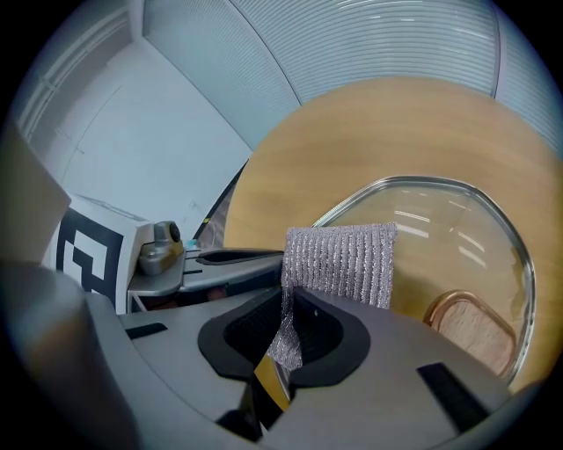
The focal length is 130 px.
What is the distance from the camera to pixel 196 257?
10.5 cm

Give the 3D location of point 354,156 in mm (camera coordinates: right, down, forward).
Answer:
(108, -108, 182)

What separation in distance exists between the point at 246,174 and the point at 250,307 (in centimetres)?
32.4

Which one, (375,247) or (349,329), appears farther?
(375,247)

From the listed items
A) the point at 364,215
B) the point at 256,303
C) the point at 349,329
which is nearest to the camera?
the point at 349,329

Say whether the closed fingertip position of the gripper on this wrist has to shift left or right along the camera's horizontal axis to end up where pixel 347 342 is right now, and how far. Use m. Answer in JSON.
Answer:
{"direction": "right", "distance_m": 0.034}

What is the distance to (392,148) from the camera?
15.4cm

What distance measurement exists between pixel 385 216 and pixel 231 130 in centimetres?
187.9

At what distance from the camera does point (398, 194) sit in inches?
4.91

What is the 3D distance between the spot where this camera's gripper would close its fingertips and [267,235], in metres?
0.100

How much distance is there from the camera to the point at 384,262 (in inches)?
3.34

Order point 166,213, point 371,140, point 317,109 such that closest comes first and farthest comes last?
point 371,140 → point 317,109 → point 166,213

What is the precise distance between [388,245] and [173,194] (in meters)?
2.017

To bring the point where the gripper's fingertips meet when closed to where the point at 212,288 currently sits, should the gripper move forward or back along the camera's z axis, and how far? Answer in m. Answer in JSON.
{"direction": "back", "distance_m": 0.037}

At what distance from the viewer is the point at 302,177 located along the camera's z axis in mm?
217

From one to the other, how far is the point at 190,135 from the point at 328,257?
184.9 cm

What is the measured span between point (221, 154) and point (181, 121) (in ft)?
2.006

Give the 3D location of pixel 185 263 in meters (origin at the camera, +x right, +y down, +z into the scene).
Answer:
(-0.080, 0.030, 0.087)

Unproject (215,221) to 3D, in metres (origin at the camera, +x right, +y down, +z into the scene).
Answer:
(-1.016, -0.048, 1.776)

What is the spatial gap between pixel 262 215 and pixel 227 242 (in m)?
0.091

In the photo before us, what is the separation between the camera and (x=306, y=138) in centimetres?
27.3

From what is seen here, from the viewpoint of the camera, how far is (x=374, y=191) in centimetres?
13.9

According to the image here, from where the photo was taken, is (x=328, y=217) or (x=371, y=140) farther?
(x=371, y=140)

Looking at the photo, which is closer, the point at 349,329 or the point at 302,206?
the point at 349,329

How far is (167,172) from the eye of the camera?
46.80 inches

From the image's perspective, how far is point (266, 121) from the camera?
3.331 feet

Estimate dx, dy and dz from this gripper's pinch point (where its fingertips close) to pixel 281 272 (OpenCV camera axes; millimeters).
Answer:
(3, -11, 7)
